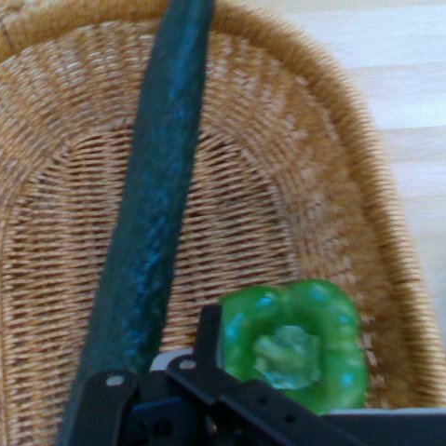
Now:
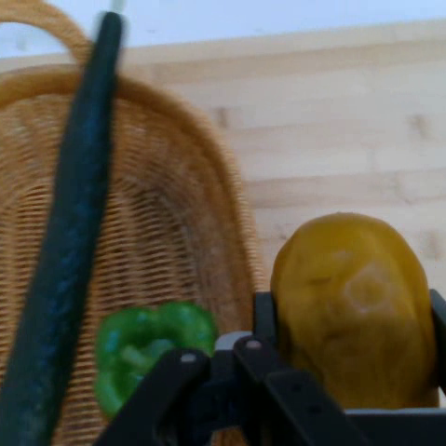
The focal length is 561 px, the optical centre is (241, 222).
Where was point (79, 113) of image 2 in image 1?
[165, 42]
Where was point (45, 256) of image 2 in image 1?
[128, 222]
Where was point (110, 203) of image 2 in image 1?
hidden
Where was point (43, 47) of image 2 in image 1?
out of view
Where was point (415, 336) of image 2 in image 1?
out of view
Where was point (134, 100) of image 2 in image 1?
[220, 29]
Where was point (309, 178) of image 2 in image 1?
[415, 130]
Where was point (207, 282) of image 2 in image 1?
[307, 253]
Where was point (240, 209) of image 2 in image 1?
[376, 165]
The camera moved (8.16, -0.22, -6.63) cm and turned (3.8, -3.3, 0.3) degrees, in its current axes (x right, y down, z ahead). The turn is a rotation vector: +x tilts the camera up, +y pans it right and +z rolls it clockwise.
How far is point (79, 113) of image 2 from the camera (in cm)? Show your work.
Same point in image 1: (165, 42)
Lens distortion: small
Corrected for the turn = (165, 42) rotated by (-3.8, 3.3, -0.3) degrees = (198, 84)
Parallax in x = 198 - 79 = 119 px
Pixels from centre = 198 - 241 = -43 px
Depth = (focal length × move right - pixels from centre × move ahead) / parallax = (561 × 8.16 - (-43) × (-6.63)) / 119 = (4577.76 - 285.09) / 119 = 4292.67 / 119 = 36.1 cm
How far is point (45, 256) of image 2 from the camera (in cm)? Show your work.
Same point in image 1: (128, 222)
Lens distortion: small
Corrected for the turn = (128, 222) rotated by (-3.8, 3.3, -0.3) degrees = (161, 260)
Parallax in x = 161 - 45 = 116 px
Pixels from centre = 161 - 241 = -80 px
Depth = (focal length × move right - pixels from centre × move ahead) / parallax = (561 × 8.16 - (-80) × (-6.63)) / 116 = (4577.76 - 530.4) / 116 = 4047.36 / 116 = 34.9 cm
